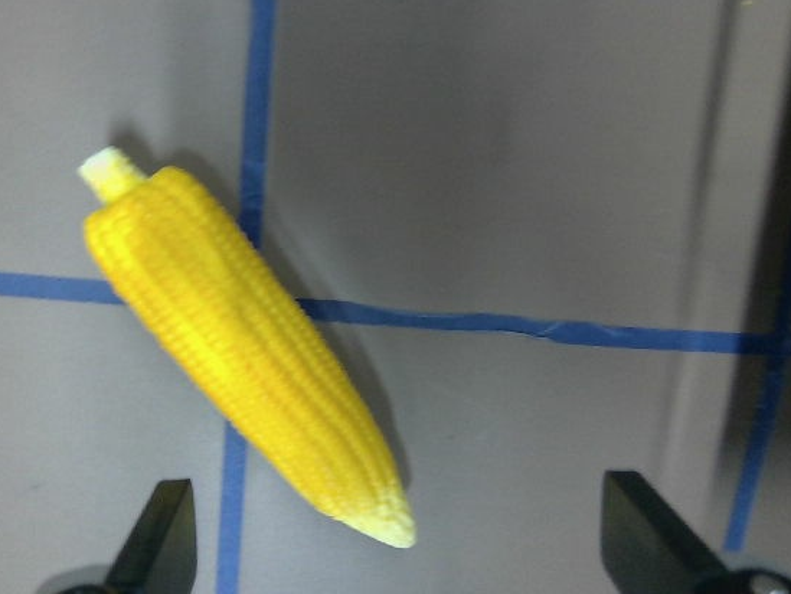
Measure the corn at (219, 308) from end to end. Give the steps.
Actual size ≈ 21.0 cm
Opposite edges: (92, 157), (414, 540)
Size in pixels = √((414 − 92)² + (540 − 157)²) = 500 px
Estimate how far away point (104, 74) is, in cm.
26.6
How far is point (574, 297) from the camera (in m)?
0.298
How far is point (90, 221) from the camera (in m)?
0.253
